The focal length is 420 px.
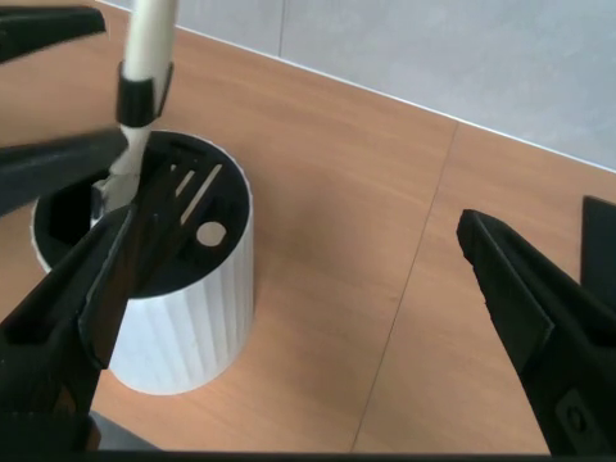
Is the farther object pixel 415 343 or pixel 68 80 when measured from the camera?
pixel 68 80

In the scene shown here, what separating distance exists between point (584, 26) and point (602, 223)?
0.257 metres

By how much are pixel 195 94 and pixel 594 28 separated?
0.547 m

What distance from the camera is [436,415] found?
423mm

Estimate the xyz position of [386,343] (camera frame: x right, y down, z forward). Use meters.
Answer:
(0.084, 0.122, 0.464)

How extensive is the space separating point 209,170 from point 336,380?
252 mm

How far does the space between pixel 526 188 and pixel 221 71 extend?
513 millimetres

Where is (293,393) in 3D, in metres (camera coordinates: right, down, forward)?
(-0.016, 0.161, 0.415)

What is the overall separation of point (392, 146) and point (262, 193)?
217 mm

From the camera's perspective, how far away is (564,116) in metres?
0.599

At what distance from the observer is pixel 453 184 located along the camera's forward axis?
623 millimetres

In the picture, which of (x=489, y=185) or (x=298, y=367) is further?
(x=489, y=185)

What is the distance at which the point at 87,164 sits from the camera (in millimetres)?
212

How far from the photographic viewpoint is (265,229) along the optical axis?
53.4cm

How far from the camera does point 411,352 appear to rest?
46.1cm

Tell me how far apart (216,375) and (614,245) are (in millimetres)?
541

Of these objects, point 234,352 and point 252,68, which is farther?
point 252,68

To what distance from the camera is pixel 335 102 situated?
68.0 centimetres

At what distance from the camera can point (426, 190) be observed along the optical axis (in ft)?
2.020

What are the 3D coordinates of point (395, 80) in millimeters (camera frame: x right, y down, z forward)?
(133, -232, 656)

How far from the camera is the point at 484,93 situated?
0.617 metres
